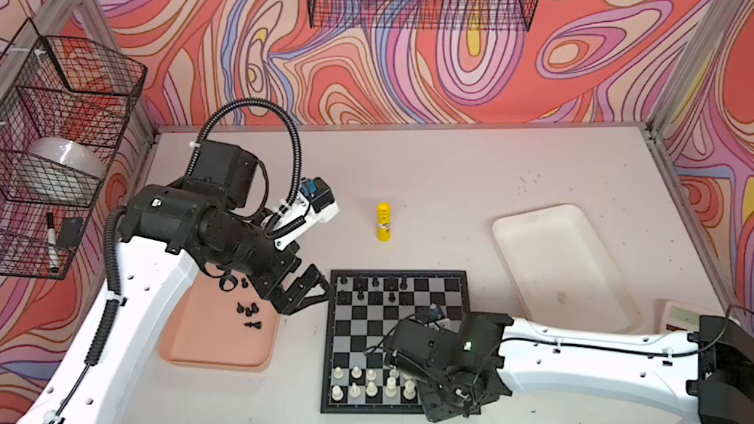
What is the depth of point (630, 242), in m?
1.04
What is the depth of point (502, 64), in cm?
116.3
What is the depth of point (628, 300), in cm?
93.1
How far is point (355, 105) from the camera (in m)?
1.24
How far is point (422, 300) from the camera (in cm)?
94.8
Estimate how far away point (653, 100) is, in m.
1.24
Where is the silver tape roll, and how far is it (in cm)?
(68, 153), 74.8 cm
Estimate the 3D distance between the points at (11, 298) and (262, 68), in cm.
62.3
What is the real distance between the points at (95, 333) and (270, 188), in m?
0.24
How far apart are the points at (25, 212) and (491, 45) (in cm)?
89.4
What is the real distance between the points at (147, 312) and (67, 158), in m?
0.41
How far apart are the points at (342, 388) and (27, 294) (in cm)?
51.8
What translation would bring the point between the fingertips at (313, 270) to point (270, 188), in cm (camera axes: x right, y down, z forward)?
-3.7, -11.3, -10.1
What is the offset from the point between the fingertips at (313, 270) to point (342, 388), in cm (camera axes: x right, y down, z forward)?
3.2, 20.1, 10.5
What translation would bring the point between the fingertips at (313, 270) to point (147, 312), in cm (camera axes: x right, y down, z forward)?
-10.3, -1.2, -27.7
